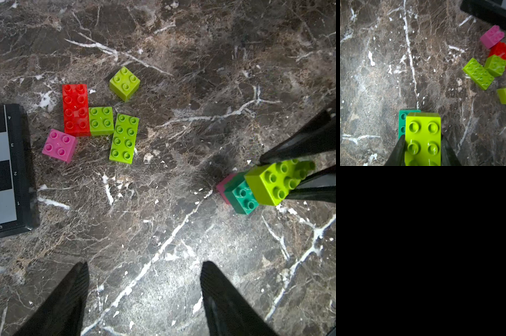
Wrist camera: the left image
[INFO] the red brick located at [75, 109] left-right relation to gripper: left
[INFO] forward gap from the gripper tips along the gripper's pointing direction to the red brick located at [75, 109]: 0.188 m
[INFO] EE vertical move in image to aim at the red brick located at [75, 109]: up
